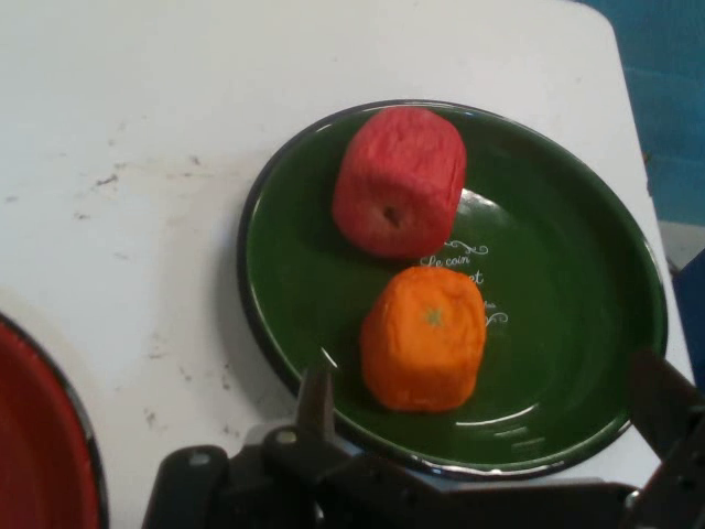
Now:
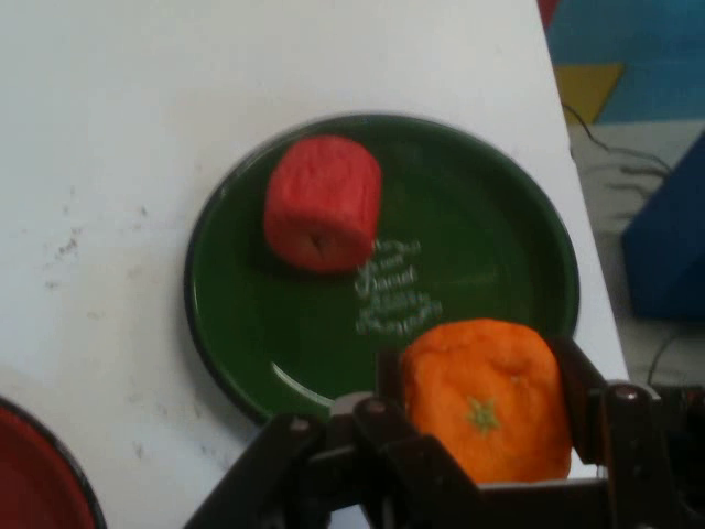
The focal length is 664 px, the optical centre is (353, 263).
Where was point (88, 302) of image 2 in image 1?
[120, 242]
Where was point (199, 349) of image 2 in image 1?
[246, 308]
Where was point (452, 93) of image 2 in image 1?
[533, 108]
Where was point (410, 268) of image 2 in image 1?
[477, 272]
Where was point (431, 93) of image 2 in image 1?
[512, 104]
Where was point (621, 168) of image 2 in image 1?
hidden
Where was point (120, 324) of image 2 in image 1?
[152, 272]
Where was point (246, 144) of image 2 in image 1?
[314, 116]
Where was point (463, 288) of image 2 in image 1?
[534, 303]
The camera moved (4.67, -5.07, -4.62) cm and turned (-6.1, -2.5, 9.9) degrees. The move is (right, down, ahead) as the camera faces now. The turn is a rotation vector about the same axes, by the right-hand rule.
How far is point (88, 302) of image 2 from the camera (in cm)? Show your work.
Match in image 1: (120, 242)
Lens distortion: small
Without the rotation = (120, 242) rotated by (6.1, 2.5, -9.9) degrees = (145, 210)
Shift in y = 210 - 302 = -92 px
Pixels from centre = 210 - 263 = -53 px
Depth = (focal length * move down - pixels from centre * move ahead) / shift = (664 * (-5.07) - (-53) * (-4.62)) / (-92) = (-3366.48 - 244.86) / (-92) = -3611.34 / (-92) = 39.3 cm
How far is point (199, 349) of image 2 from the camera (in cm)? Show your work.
Match in image 1: (246, 308)
Lens distortion: small
Without the rotation = (246, 308) rotated by (6.1, 2.5, -9.9) degrees = (279, 253)
Shift in y = 253 - 349 = -96 px
Pixels from centre = 253 - 263 = -10 px
Depth = (focal length * move down - pixels from centre * move ahead) / shift = (664 * (-5.07) - (-10) * (-4.62)) / (-96) = (-3366.48 - 46.2) / (-96) = -3412.68 / (-96) = 35.5 cm
